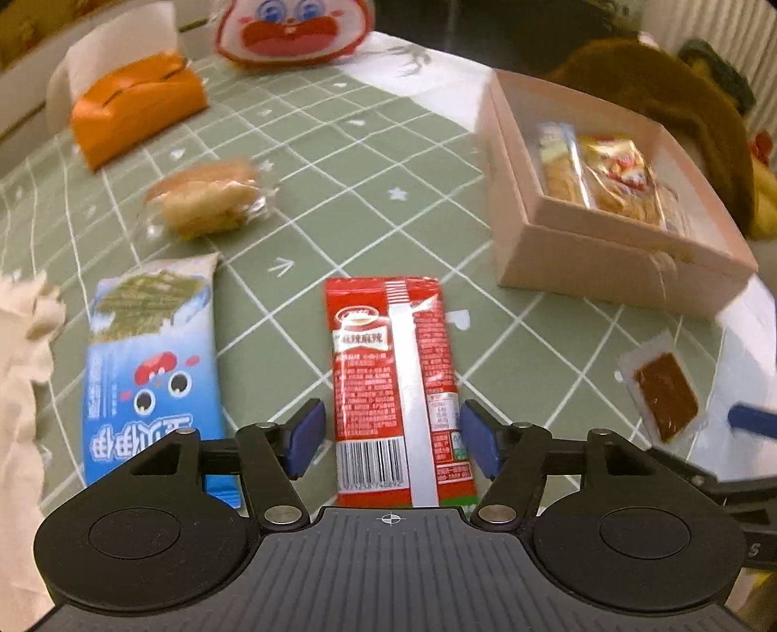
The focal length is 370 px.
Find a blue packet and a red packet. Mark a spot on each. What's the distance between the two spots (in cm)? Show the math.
Blue packet: at (152, 380), depth ≈ 15.4 cm
Red packet: at (400, 446), depth ≈ 15.4 cm
Offset across the image ≈ 12.7 cm
Depth offset = 15.4 − 15.4 = 0.0 cm
Distance = √(offset across the image² + depth offset²) = √(12.7² + 0.0²) = 12.7 cm
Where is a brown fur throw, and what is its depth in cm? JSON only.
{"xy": [627, 73], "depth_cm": 46.7}
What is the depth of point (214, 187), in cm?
19.4
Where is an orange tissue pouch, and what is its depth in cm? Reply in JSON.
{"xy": [139, 99], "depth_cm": 26.0}
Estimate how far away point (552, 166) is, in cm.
24.6
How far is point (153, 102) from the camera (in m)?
0.273
